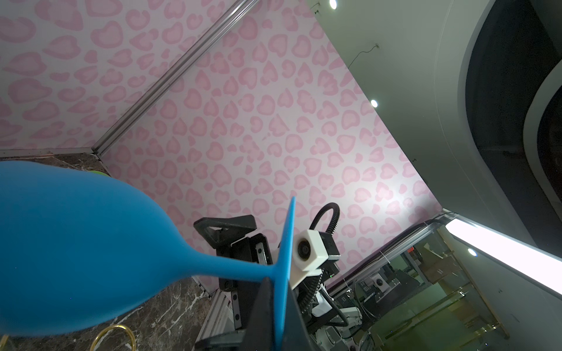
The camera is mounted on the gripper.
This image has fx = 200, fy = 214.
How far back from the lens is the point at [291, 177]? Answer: 79.8 centimeters
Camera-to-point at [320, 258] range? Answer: 20.2 centimeters
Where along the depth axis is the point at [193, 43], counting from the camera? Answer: 69.4 centimeters
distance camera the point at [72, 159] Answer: 65.5 centimeters
